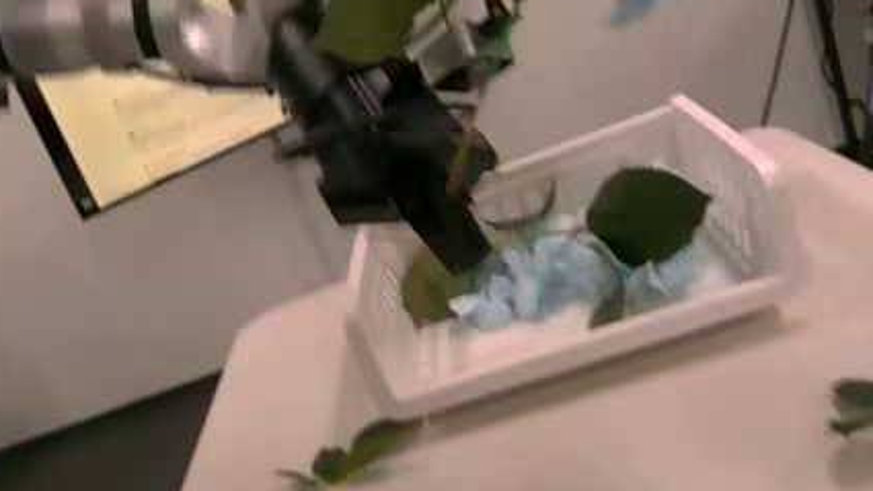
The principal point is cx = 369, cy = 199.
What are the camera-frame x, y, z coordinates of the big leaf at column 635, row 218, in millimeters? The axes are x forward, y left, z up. (726, -239, -17)
